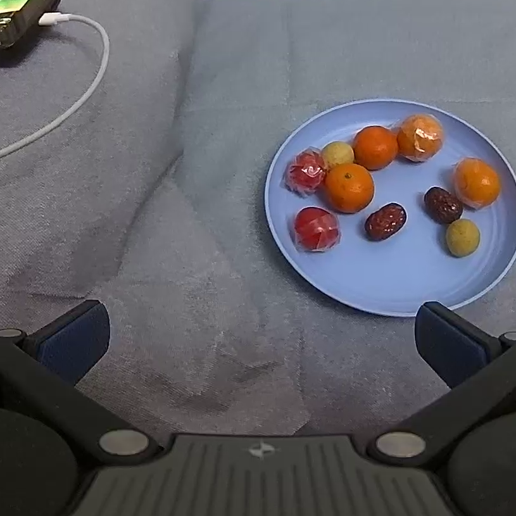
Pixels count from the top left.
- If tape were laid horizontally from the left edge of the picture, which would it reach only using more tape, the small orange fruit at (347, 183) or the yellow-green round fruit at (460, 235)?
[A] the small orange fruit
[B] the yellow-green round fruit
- B
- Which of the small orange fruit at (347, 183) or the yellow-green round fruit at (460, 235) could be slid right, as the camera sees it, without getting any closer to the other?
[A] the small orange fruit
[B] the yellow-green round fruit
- B
